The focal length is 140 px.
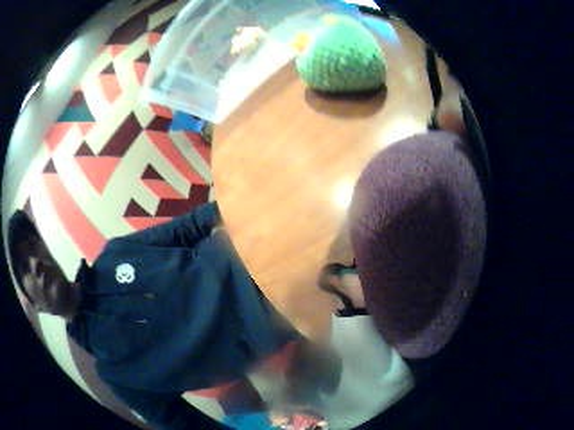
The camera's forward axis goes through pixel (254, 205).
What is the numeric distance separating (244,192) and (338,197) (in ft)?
0.390

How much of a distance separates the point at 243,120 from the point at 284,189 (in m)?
0.157

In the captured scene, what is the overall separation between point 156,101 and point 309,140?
10.57 inches

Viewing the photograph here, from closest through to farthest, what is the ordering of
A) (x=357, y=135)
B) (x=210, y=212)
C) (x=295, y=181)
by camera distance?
(x=357, y=135) → (x=295, y=181) → (x=210, y=212)

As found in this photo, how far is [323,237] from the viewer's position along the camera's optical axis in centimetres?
11.1

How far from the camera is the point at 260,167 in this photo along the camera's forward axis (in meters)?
0.174

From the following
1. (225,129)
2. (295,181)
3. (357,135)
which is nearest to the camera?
(357,135)

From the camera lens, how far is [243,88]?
0.661 feet

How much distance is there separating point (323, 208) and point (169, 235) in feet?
1.354

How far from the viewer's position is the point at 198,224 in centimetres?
41.4

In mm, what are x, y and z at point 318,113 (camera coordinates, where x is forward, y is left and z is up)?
(122, -67, 98)

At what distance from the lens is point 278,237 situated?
0.472 feet

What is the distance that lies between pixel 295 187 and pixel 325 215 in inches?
1.66

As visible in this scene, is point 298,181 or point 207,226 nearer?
point 298,181

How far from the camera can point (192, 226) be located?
0.411m

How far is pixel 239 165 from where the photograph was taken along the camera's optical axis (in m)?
0.206

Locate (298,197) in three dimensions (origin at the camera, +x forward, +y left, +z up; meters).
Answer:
(0.133, -0.043, 0.007)

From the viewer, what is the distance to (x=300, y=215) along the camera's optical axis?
0.424 feet

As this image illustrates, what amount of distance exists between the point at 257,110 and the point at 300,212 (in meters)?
0.177

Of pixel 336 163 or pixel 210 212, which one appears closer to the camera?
pixel 336 163

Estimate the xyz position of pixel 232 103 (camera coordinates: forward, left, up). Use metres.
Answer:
(0.230, 0.044, 0.201)

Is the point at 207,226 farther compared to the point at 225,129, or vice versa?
the point at 207,226

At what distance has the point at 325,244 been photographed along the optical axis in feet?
0.358
